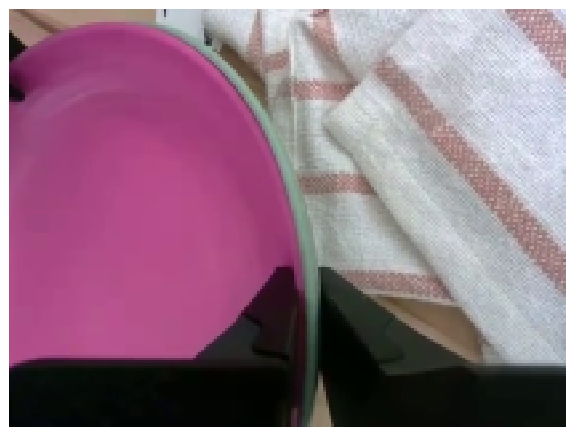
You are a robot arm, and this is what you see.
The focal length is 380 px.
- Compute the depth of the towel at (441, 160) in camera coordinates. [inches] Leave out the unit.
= 4.6
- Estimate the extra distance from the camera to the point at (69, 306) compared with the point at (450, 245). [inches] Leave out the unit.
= 1.4
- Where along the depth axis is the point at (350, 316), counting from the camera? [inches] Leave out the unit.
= 2.9
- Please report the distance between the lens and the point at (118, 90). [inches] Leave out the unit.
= 5.4
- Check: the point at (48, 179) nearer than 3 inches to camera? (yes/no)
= No
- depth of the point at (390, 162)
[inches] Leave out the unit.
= 4.9
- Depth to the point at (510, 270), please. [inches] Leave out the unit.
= 4.3
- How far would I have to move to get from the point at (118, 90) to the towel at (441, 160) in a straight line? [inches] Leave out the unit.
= 4.6
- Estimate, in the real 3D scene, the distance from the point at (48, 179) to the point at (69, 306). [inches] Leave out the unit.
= 2.2
